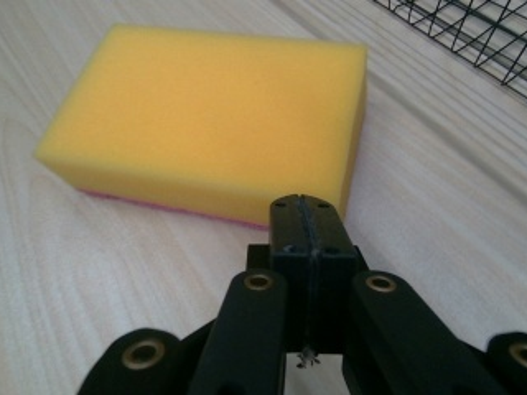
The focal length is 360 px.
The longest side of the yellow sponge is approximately 10.8 centimetres.
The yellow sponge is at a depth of 12.3 centimetres.
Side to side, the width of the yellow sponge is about 7.0 centimetres.
